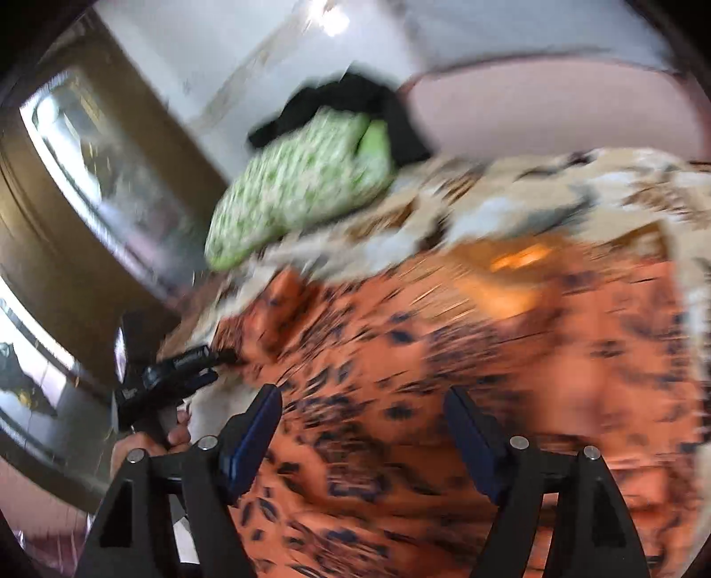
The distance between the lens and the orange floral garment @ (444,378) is 8.6 in.
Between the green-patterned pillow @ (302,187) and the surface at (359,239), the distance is 6.5 in.
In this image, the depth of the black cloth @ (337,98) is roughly 17.9 in.
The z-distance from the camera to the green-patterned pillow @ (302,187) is 17.8 in.
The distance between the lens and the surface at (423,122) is 16.1 in.
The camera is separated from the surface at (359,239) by 15.9 in.
